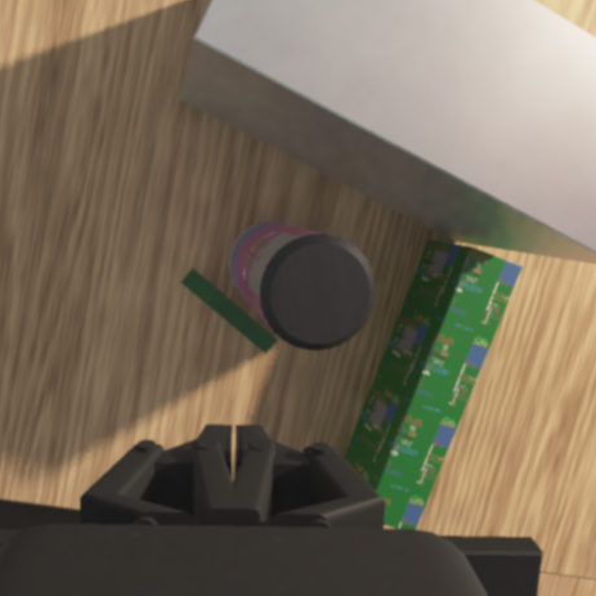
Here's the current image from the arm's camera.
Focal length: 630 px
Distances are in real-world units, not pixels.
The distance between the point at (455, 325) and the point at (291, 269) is 143 mm.
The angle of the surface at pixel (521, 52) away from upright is 90°.
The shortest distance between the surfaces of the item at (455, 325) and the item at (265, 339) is 75 mm.
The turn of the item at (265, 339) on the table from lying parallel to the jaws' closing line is 40°.
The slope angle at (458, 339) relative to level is 0°.
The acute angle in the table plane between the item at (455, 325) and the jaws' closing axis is 71°.
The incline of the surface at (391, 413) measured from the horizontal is 90°.
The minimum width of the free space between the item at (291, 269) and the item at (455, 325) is 71 mm.
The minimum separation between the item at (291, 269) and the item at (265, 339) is 8 mm.
